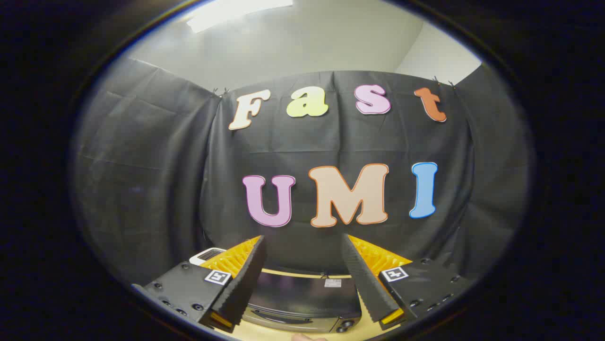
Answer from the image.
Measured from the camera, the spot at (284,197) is 28in away.
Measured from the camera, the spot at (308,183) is 27in away.
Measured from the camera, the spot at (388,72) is 26in away.
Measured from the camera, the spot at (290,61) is 42in away.
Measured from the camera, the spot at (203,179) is 33in away.
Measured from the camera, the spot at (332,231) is 26in away.
